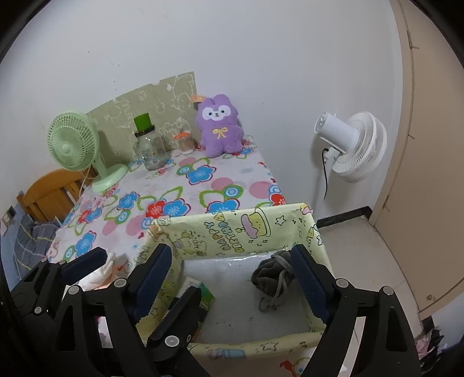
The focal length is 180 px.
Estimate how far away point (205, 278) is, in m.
0.239
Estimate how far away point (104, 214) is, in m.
0.414
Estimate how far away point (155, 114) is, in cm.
57.2
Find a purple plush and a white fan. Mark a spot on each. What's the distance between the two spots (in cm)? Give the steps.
Purple plush: at (216, 117), depth: about 51.3 cm
White fan: at (358, 141), depth: about 47.9 cm
Offset across the image: about 48.8 cm
Depth offset = 51.3 - 47.9 = 3.4 cm
Distance = sqrt(offset across the image^2 + depth offset^2) = sqrt(48.8^2 + 3.4^2) = 48.9 cm
